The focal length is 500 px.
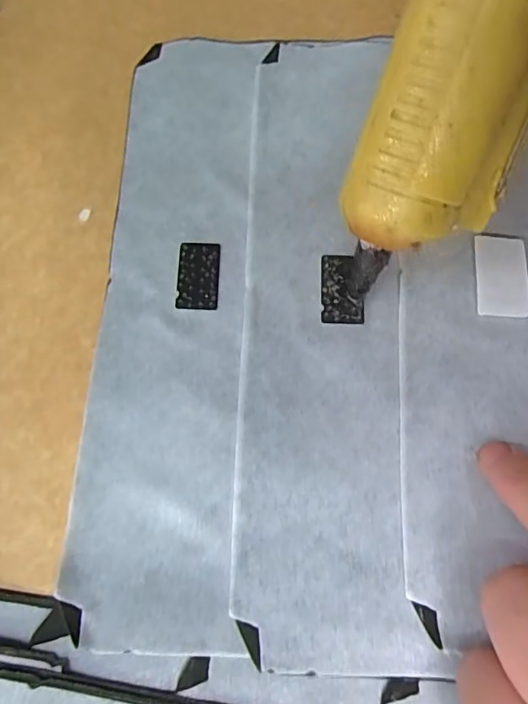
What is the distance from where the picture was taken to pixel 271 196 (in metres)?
0.208

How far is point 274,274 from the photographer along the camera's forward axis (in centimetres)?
19.5

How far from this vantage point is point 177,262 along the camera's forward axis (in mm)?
197

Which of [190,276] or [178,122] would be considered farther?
[178,122]

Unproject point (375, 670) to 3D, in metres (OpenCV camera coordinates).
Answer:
(0.033, 0.094, 0.148)

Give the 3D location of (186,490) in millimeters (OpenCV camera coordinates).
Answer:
(-26, 46, 167)

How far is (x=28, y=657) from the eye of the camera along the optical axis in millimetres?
145

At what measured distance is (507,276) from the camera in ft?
0.610

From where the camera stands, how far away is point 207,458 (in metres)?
0.170

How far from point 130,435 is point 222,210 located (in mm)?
98

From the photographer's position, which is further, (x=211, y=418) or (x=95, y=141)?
(x=95, y=141)

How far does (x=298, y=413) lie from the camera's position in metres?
0.177

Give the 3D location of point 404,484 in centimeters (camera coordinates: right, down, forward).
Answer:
(4.7, 4.4, 16.6)

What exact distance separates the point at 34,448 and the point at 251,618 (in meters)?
0.091

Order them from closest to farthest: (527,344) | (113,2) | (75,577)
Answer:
(75,577), (527,344), (113,2)

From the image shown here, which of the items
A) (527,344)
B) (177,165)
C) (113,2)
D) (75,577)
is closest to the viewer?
(75,577)

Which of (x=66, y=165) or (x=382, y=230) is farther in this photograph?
(x=66, y=165)

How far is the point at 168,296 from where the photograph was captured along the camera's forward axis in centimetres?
19.3

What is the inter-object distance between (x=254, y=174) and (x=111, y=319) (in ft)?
0.282

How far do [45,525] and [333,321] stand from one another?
122 millimetres

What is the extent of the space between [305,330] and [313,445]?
1.70 inches

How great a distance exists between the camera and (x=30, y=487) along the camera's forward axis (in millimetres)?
169

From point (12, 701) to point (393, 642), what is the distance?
11.0 cm
